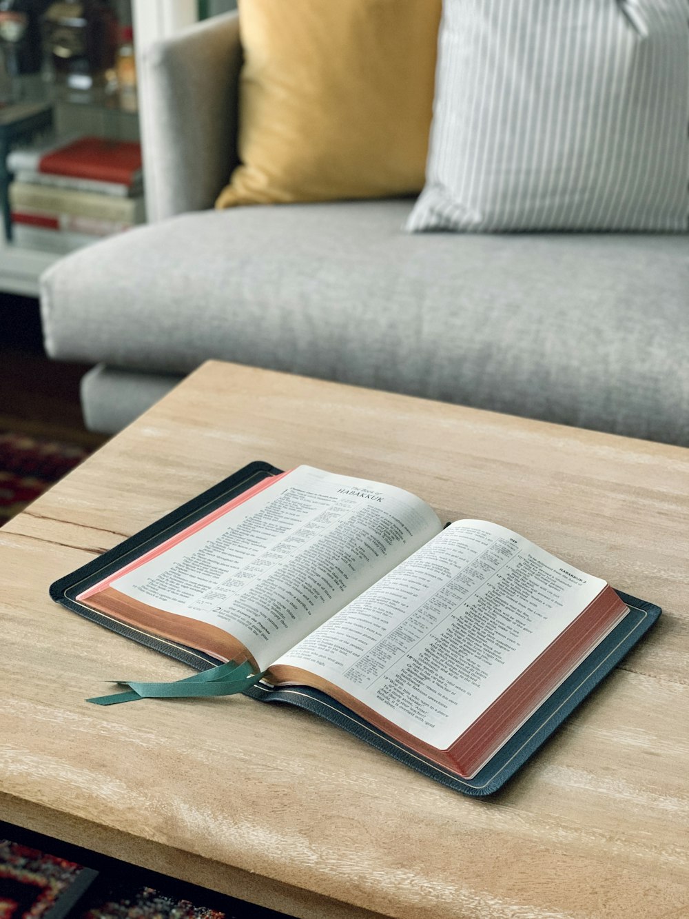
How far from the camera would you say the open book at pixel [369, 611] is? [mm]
1076

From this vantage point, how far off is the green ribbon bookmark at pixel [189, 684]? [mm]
1036

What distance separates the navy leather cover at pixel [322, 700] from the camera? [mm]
1019

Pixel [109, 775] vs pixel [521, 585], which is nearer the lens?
pixel [109, 775]

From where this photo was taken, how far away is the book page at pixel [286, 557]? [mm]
1143

